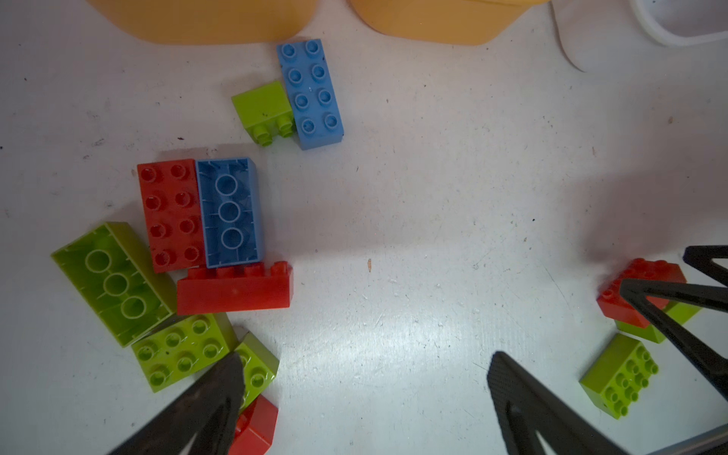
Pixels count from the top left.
[request] Suppose the upturned lime green brick at 112,281 stays put and the upturned light blue brick at 230,213 gets nudged away from it. Seen from the camera, does the upturned light blue brick at 230,213 slide left or right?
[reply] right
[request] Which of the image's two halves, right or left, should you print if you want the upturned light blue brick at 230,213 in the print?
[reply] left
[request] Which gripper side, right or left, should face away from the red brick at 171,214 for a sideways push, as the camera sees it?
[reply] right
